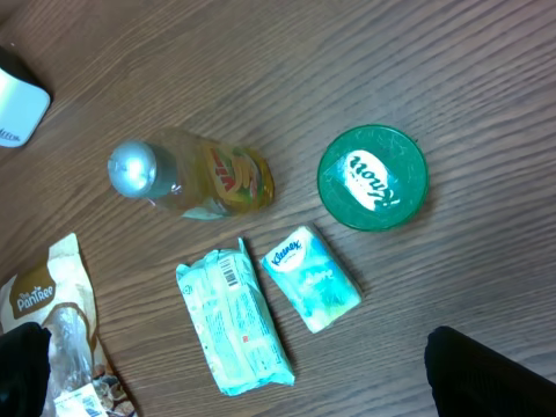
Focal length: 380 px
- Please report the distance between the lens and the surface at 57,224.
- approx. 43.0 centimeters
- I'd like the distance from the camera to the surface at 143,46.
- approx. 38.4 centimeters
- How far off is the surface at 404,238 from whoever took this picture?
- approx. 30.4 centimeters
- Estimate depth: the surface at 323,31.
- approx. 32.2 centimeters
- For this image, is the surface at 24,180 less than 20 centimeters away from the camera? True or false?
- false
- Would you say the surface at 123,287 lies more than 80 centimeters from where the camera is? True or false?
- false
